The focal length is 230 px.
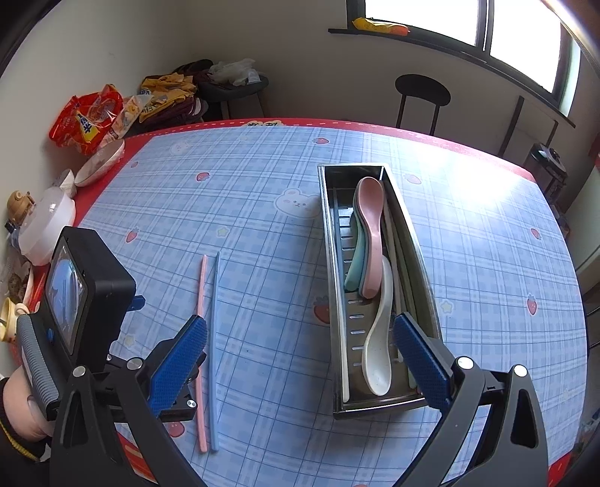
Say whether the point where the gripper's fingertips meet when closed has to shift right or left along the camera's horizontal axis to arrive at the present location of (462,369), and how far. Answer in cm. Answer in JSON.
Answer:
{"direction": "right", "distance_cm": 5.7}

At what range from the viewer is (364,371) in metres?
0.16

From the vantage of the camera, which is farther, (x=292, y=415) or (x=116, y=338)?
(x=292, y=415)

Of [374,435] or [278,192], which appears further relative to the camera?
[278,192]

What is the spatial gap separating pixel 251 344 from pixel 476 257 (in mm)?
292

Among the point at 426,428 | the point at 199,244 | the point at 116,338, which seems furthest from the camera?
the point at 199,244

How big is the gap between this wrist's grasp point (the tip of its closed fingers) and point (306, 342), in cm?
9.4

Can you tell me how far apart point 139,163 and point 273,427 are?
0.60 m

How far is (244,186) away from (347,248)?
184 millimetres

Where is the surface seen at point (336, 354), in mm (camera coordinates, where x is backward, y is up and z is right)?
(-162, -80, 29)

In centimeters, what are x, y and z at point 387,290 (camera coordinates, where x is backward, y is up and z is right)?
(-20.8, -4.0, 8.6)

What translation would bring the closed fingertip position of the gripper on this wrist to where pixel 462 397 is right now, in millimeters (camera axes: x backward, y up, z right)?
(83, -9, 49)

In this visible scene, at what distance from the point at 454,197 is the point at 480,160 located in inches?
7.62

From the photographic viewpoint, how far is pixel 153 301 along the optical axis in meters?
0.24

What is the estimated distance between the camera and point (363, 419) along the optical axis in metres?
0.16

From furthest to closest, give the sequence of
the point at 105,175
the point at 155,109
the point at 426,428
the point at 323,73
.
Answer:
the point at 323,73 → the point at 155,109 → the point at 105,175 → the point at 426,428

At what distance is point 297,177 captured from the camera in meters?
0.34

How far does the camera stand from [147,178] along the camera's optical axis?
39.4 cm

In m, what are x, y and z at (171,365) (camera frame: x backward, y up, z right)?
(-0.072, -0.046, -0.050)

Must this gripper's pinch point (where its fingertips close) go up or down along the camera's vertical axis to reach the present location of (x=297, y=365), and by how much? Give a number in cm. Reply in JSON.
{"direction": "down", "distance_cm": 7.1}

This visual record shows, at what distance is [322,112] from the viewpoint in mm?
1055

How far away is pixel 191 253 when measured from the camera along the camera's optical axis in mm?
276

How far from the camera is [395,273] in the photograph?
0.22 metres

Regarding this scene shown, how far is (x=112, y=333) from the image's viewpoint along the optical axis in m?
0.09

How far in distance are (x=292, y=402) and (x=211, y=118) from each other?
1.07 meters

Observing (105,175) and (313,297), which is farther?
(105,175)

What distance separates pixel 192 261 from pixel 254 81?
899mm
